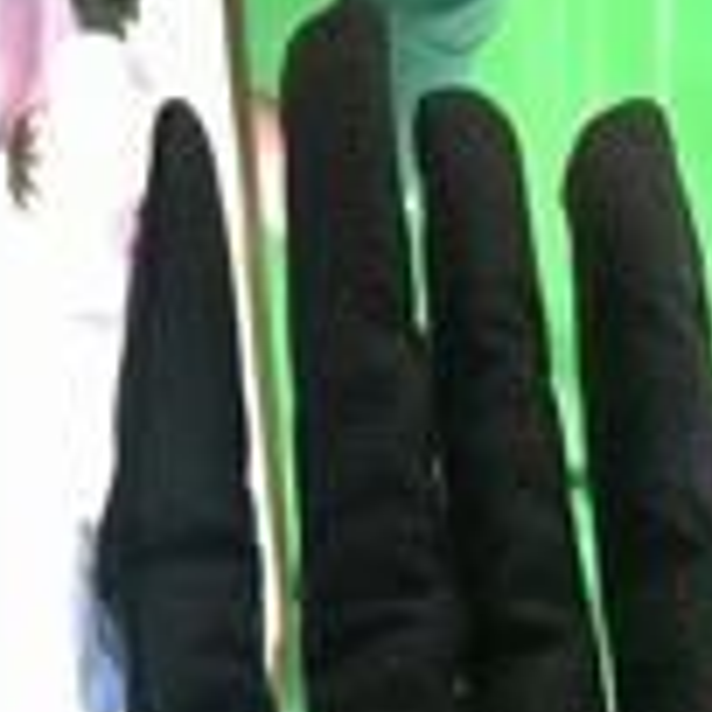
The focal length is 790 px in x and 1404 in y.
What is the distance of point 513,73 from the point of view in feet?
4.341

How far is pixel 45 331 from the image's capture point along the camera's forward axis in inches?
9.65

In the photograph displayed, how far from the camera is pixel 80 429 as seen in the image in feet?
0.850

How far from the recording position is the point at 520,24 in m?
1.316

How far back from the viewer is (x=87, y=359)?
26.8cm

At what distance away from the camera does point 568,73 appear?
1307 millimetres

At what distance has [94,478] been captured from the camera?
0.265m

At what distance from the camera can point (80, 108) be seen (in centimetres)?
27.5
